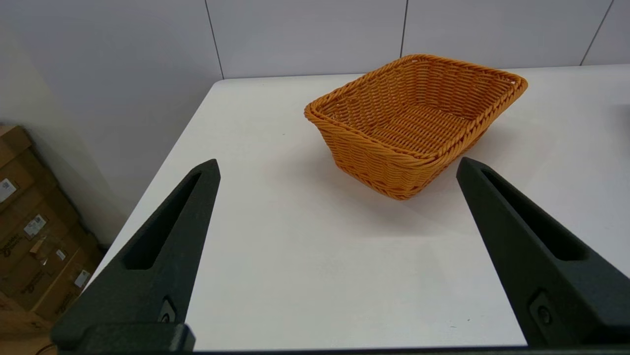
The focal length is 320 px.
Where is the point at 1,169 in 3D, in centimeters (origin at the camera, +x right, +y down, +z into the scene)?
(-75.1, -2.8, 74.3)

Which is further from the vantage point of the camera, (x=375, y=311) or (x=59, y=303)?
(x=59, y=303)

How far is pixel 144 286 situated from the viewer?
2.69 inches

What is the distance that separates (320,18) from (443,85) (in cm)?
27.6

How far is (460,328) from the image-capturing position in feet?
0.920

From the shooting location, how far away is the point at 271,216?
389 millimetres

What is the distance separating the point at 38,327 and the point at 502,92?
1.250m

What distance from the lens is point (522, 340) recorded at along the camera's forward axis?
10.60 inches

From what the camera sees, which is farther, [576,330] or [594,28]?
[594,28]

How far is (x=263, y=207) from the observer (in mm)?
399

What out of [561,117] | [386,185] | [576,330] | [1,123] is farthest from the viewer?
[1,123]

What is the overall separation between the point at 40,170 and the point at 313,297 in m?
0.925

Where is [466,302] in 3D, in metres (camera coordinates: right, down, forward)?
(0.139, 0.115, 0.299)

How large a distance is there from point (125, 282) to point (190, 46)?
68.0cm

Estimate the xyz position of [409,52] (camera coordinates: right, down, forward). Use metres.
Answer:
(0.190, -0.275, 0.672)

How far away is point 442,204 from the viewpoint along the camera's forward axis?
0.398 metres

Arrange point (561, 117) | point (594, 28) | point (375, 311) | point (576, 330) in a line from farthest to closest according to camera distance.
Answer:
point (594, 28)
point (561, 117)
point (375, 311)
point (576, 330)

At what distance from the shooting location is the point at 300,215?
388 mm

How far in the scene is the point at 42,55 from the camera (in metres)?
0.644

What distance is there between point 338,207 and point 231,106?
0.328m

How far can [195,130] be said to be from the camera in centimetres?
53.8

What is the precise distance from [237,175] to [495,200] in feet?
1.277
